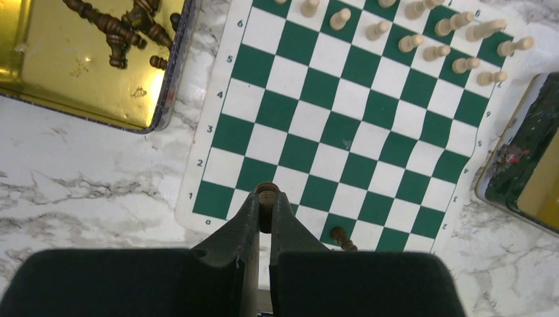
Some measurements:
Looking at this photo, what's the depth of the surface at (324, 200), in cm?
Roughly 32.9 cm.
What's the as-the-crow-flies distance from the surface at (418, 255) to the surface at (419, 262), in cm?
Roughly 0.1 cm.
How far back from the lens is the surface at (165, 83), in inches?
Roughly 9.5 in.
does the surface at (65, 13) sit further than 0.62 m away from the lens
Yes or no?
No.
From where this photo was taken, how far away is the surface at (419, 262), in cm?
Roughly 3.4 cm.
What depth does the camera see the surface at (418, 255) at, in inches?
Roughly 1.4 in.
